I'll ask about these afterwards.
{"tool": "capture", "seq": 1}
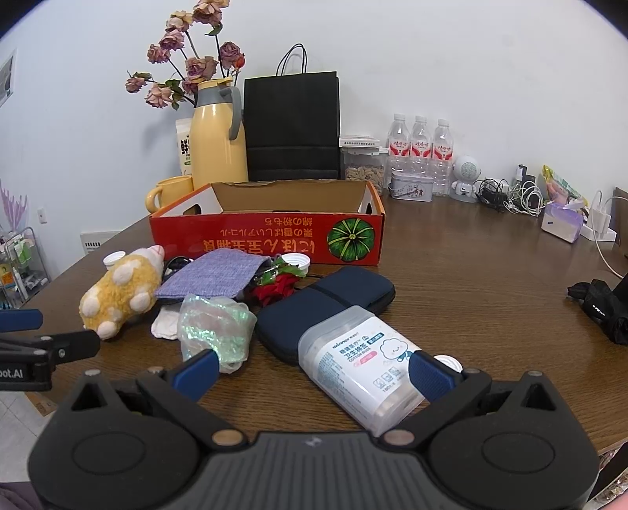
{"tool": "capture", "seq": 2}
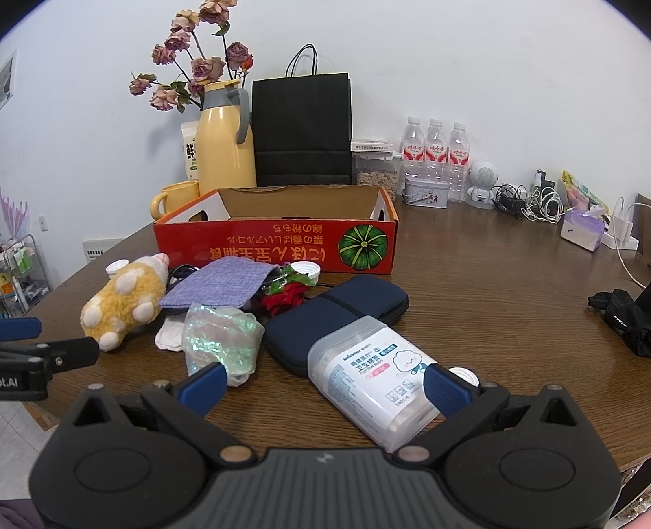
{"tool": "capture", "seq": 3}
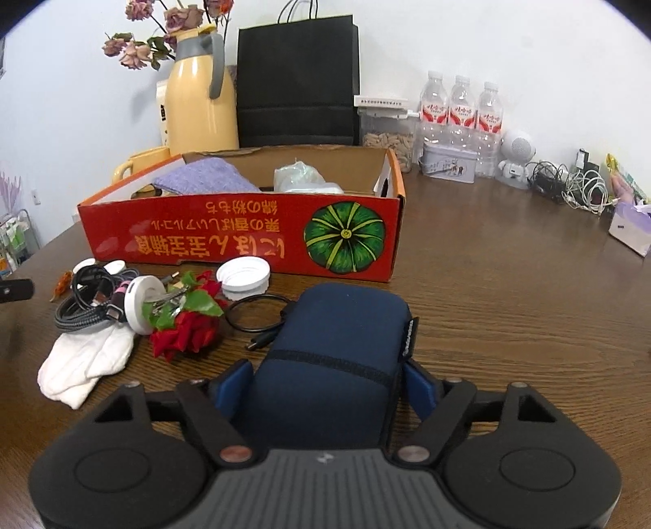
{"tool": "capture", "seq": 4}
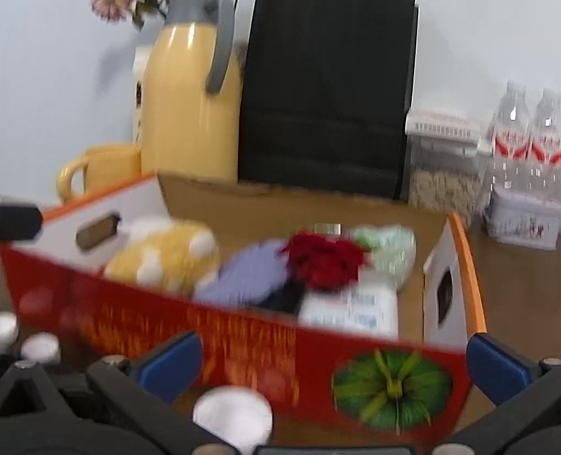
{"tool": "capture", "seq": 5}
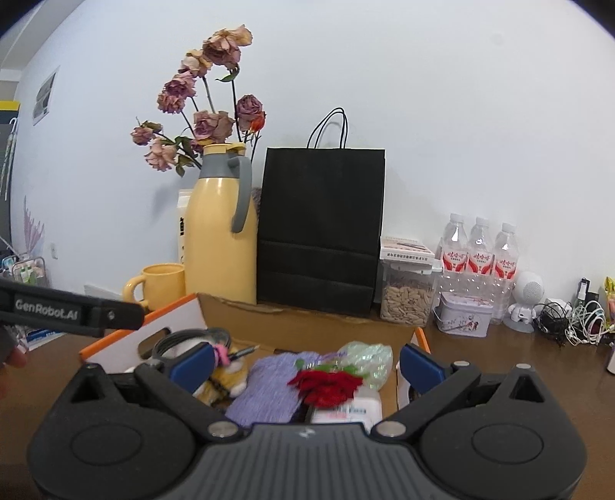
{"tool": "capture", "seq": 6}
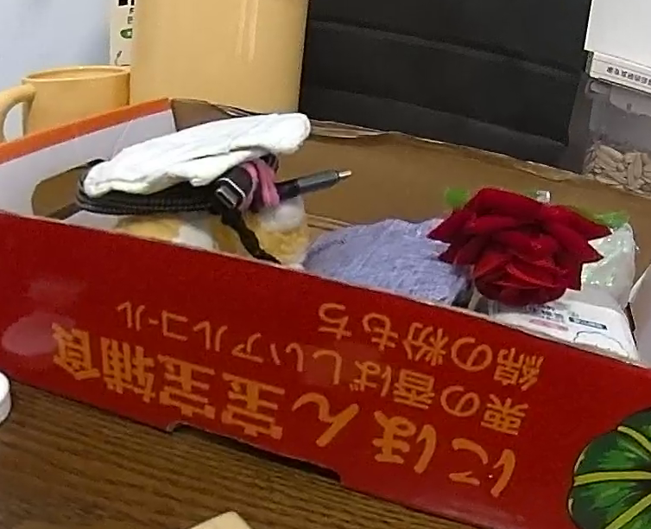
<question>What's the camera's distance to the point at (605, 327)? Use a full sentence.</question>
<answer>From where the picture was taken, the point at (605, 327) is about 8.6 inches away.</answer>
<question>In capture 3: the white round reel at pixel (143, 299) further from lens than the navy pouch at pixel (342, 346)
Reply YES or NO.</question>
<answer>YES.</answer>
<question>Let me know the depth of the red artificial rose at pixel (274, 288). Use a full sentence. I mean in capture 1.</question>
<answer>The estimated depth of the red artificial rose at pixel (274, 288) from the camera is 10.8 inches.</answer>
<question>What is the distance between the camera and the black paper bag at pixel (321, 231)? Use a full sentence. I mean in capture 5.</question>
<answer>The black paper bag at pixel (321, 231) lies at roughly 21.6 inches from the camera.</answer>
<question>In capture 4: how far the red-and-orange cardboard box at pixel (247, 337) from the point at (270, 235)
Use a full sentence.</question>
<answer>The distance from the red-and-orange cardboard box at pixel (247, 337) to the point at (270, 235) is 9.3 inches.</answer>
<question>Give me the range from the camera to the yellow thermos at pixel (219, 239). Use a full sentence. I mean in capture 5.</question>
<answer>The yellow thermos at pixel (219, 239) sits 18.0 inches from the camera.</answer>
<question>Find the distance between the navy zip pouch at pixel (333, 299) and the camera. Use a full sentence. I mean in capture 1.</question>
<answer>The picture puts the navy zip pouch at pixel (333, 299) at a depth of 10.2 inches.</answer>
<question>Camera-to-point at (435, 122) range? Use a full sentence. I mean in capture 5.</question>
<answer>The distance between the lens and the point at (435, 122) is 20.6 inches.</answer>
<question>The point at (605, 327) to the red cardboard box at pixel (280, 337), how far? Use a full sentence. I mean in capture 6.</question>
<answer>The point at (605, 327) and the red cardboard box at pixel (280, 337) are 4.9 inches apart.</answer>
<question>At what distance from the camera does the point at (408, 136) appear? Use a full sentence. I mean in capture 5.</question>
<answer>The distance from the camera to the point at (408, 136) is 21.7 inches.</answer>
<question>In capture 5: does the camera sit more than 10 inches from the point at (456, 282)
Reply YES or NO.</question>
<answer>YES.</answer>
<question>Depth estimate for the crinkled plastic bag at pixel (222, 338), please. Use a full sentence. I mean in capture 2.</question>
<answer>Measured from the camera, the crinkled plastic bag at pixel (222, 338) is 7.8 inches away.</answer>
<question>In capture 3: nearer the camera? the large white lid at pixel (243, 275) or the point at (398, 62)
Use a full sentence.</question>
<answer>Comparing how far the large white lid at pixel (243, 275) and the point at (398, 62) are from the camera, the nearer is the large white lid at pixel (243, 275).</answer>
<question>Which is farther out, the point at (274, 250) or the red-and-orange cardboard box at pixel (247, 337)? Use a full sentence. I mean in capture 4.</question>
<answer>Between the point at (274, 250) and the red-and-orange cardboard box at pixel (247, 337), the object deeper in the scene is the point at (274, 250).</answer>
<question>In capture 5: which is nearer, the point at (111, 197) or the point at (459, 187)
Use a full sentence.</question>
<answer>From the camera's viewpoint, the closer of the point at (111, 197) and the point at (459, 187) is the point at (459, 187).</answer>
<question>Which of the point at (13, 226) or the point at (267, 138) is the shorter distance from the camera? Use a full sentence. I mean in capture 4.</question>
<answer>In the depth comparison of the point at (13, 226) and the point at (267, 138), the closer one is the point at (13, 226).</answer>
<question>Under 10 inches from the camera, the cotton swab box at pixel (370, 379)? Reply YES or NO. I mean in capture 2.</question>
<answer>YES.</answer>
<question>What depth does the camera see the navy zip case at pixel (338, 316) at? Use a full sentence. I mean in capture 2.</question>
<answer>The navy zip case at pixel (338, 316) has a depth from the camera of 9.8 inches.</answer>
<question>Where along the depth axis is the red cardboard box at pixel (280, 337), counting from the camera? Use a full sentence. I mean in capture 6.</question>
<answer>Relative to the camera, the red cardboard box at pixel (280, 337) sits at a depth of 6.7 inches.</answer>
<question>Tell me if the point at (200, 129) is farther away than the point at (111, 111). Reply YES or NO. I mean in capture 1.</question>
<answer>NO.</answer>
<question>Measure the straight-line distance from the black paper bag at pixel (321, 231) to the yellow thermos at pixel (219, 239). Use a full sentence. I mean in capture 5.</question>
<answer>The segment joining the black paper bag at pixel (321, 231) and the yellow thermos at pixel (219, 239) has a length of 7.8 inches.</answer>
